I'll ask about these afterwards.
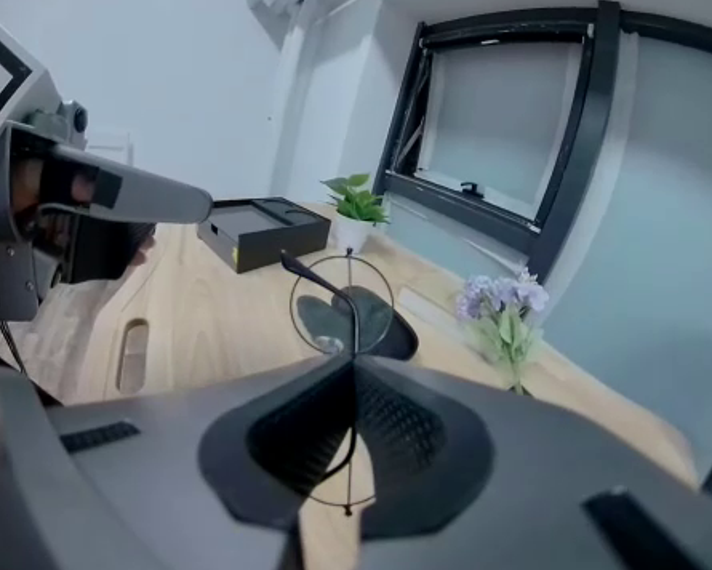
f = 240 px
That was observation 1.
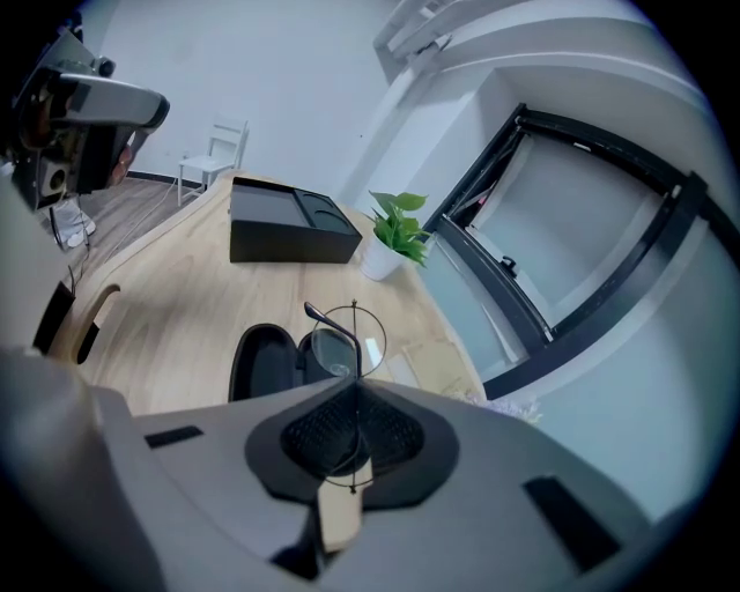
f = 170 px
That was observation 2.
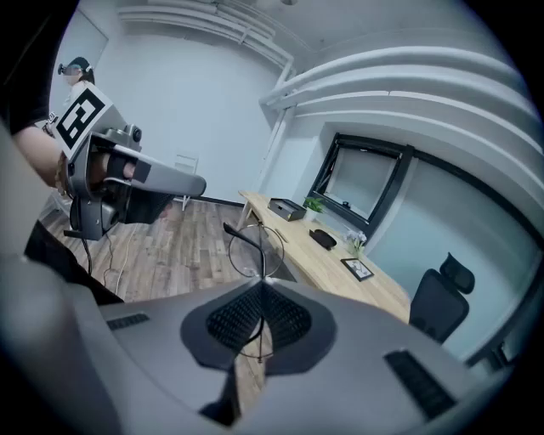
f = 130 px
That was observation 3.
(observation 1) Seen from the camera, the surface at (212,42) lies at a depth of 103 cm.
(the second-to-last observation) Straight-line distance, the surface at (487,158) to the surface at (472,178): 14 cm.
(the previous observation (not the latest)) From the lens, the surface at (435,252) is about 102 cm away.
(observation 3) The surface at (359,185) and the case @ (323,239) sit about 109 cm from each other.
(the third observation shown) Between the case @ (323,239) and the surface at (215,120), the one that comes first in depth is the case @ (323,239).
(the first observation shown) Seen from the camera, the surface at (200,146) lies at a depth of 143 cm.
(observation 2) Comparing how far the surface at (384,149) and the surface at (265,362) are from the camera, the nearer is the surface at (265,362).
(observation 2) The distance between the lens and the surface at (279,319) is 24 cm.
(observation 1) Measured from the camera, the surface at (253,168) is 170 cm away.
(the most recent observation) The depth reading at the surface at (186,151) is 169 cm.
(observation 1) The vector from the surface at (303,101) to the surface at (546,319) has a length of 187 cm.
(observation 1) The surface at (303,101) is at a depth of 135 cm.
